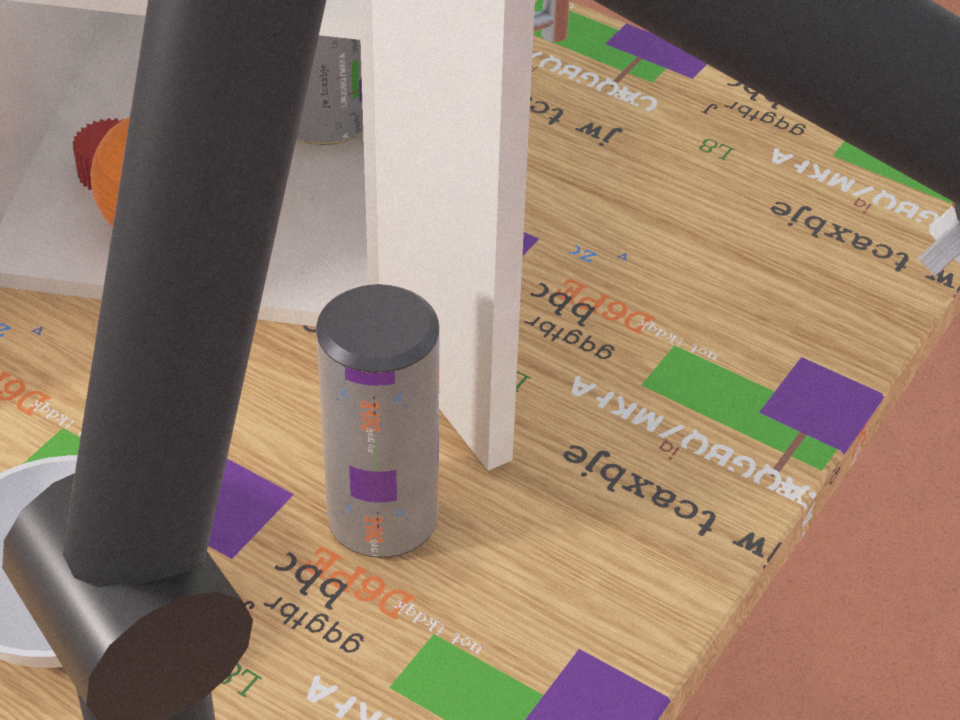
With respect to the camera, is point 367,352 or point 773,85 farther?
point 367,352

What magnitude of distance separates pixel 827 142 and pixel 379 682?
45.7 cm

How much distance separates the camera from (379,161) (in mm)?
902

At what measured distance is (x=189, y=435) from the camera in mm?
583

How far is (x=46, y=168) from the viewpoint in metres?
1.064

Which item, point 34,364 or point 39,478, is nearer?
point 39,478

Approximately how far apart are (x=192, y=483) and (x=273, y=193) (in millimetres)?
109

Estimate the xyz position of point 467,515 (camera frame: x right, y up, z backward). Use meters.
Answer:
(-0.006, -0.075, -0.908)

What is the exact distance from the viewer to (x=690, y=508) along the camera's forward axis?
0.914m

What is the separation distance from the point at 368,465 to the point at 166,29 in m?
0.361

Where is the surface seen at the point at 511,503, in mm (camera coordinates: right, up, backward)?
(15, -69, -914)

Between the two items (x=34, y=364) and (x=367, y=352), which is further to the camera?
(x=34, y=364)

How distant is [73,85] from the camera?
1.118 metres

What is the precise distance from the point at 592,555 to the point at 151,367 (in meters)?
0.372

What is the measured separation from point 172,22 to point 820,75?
179mm

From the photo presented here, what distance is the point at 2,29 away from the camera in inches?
39.30

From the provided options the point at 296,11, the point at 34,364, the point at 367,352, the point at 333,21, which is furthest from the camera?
the point at 34,364

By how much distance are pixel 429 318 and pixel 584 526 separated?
0.153 m

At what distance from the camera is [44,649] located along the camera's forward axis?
0.843m

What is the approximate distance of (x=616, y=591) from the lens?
0.878 metres

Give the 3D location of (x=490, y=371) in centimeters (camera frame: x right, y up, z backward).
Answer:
(0.5, -0.5, -87.5)

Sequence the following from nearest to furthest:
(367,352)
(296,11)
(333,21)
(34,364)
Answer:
(296,11)
(367,352)
(333,21)
(34,364)

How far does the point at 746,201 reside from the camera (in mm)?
1073
